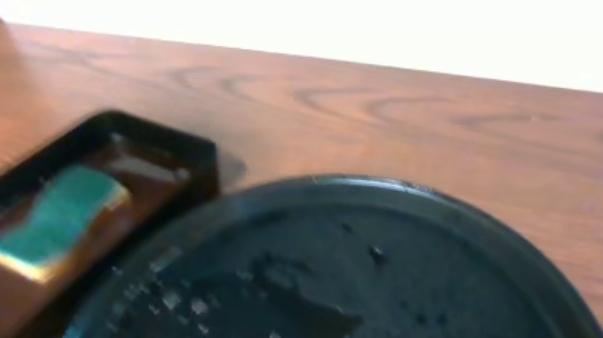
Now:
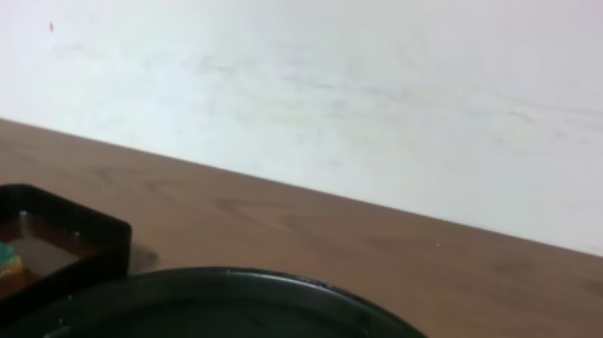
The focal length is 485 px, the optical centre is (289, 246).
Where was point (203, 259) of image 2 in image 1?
[288, 165]
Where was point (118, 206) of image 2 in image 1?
[200, 113]
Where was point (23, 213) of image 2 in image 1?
[116, 136]
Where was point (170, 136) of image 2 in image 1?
[237, 25]
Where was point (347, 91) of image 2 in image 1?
out of view
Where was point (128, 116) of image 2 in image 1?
[191, 9]
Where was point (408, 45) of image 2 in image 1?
out of view
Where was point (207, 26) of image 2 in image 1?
out of view
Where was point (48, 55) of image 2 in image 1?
out of view
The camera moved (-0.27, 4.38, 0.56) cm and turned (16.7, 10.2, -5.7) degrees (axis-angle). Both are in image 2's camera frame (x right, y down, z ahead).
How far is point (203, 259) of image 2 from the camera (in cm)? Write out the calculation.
Match in image 1: (288, 165)
Lens distortion: small
Without the rotation = (288, 165) rotated by (-16.7, -10.2, 5.7) degrees = (202, 303)
Disparity in y = 303 − 259 = 44 px
Pixels from centre = 303 − 246 = 57 px
Depth = (focal length × move down − pixels from centre × move ahead) / disparity = (485 × 4.38 − 57 × 0.56) / 44 = (2124.3 − 31.92) / 44 = 2092.38 / 44 = 47.6 cm
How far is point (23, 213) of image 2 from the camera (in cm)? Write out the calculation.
Match in image 1: (116, 136)
Lens distortion: small
Without the rotation = (116, 136) rotated by (-16.7, -10.2, 5.7) degrees = (23, 254)
Disparity in y = 254 − 213 = 41 px
Pixels from centre = 254 − 246 = 8 px
Depth = (focal length × move down − pixels from centre × move ahead) / disparity = (485 × 4.38 − 8 × 0.56) / 41 = (2124.3 − 4.48) / 41 = 2119.82 / 41 = 51.7 cm
